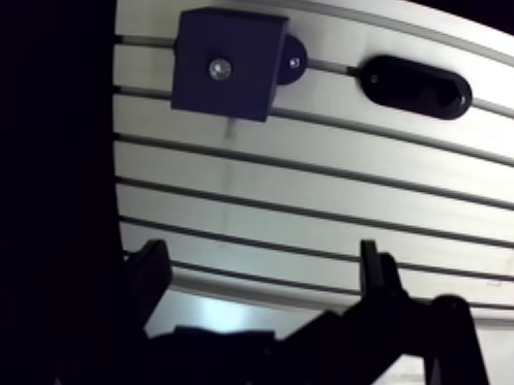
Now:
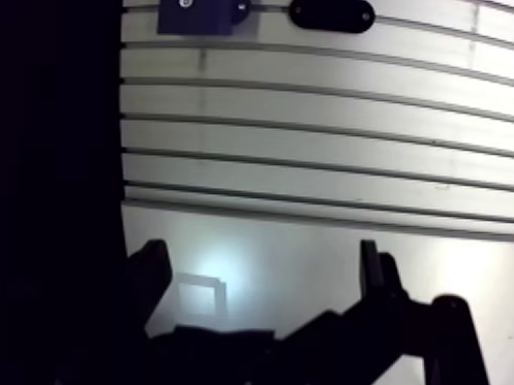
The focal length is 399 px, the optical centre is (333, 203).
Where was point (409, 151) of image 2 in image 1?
[468, 250]
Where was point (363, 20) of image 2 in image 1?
[459, 104]
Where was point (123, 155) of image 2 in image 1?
[121, 223]
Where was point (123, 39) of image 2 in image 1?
[117, 82]
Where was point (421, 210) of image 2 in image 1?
hidden
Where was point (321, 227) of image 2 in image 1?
hidden
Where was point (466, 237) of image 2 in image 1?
[503, 327]
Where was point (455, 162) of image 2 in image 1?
[512, 261]
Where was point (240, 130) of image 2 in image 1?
[275, 216]
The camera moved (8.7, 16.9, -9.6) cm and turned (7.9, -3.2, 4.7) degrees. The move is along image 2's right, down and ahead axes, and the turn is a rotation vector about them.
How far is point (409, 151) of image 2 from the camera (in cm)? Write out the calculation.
Match in image 1: (468, 250)
Lens distortion: too large to triangulate
Estimated depth ≈ 51.8 cm
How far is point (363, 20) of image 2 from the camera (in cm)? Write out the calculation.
Match in image 1: (459, 104)
Lens distortion: too large to triangulate
Estimated depth ≈ 44.1 cm
